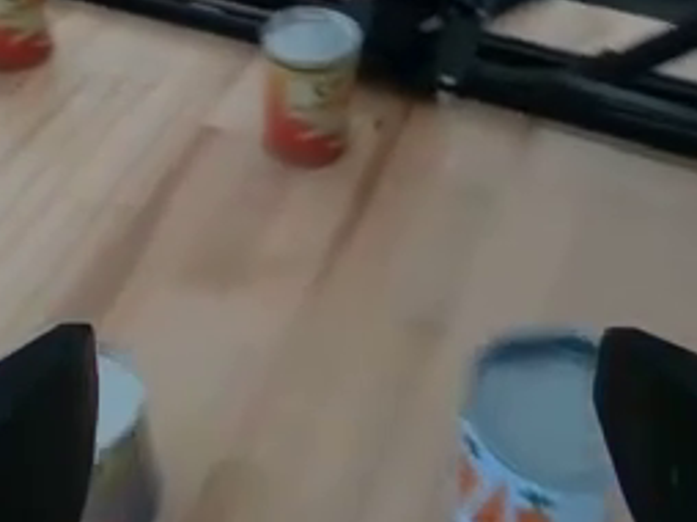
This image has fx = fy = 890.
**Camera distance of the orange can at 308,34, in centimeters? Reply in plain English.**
From where the picture was taken, the orange can at 308,34 is about 63.3 cm away.

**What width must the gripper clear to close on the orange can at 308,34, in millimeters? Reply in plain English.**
For the orange can at 308,34, the width is 61 mm.

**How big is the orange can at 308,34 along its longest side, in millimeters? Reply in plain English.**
Judging from the image, the orange can at 308,34 is about 117 mm long.

